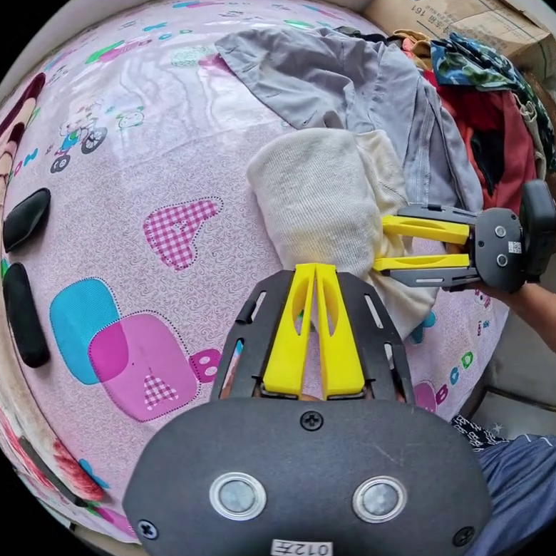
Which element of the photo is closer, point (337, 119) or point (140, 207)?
point (140, 207)

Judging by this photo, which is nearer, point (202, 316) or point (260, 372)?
point (260, 372)

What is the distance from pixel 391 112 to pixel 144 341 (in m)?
0.636

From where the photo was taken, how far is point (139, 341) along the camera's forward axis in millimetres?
215

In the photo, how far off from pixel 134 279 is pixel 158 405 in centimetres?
16.5

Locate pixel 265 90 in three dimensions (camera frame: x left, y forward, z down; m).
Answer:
(0.038, 0.285, -0.360)

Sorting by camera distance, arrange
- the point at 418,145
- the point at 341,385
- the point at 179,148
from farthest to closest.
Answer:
the point at 418,145 → the point at 179,148 → the point at 341,385

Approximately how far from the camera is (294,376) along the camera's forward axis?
0.218 feet

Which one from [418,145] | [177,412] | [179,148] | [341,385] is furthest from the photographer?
[418,145]

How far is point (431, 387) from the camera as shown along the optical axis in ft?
0.973

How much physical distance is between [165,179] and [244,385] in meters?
0.290

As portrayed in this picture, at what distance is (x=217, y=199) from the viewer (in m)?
0.249

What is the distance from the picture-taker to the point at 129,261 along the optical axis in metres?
0.222

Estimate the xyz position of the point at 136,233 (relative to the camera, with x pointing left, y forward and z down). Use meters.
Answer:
(0.188, 0.226, -0.055)

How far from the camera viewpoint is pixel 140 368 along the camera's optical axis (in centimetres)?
21.1

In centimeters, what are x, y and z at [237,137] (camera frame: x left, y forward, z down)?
(7.1, 26.8, -21.7)

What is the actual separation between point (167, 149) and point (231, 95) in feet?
0.549

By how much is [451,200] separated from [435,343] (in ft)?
1.064

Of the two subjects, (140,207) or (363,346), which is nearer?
(363,346)

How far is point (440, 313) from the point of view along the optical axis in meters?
0.328

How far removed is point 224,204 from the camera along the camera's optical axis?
250 millimetres

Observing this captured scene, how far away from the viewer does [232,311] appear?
243mm

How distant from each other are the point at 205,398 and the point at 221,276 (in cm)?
15.7
